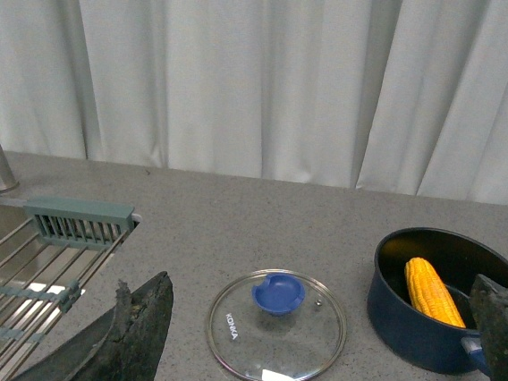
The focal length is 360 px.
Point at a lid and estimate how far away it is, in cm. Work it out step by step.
Pixel: (277, 322)
Edge pixels: (207, 327), (345, 327)
Span in pixels = 345 − 207 = 138 px
Physical span ≈ 16.7 cm
Distance from the camera = focal length × physical span / span in pixels = 360 × 16.7 / 138 = 43.6 cm
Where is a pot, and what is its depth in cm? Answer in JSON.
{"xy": [436, 346], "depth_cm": 36.8}
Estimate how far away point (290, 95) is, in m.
0.657
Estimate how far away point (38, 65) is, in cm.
66.7
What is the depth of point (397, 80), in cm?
60.1
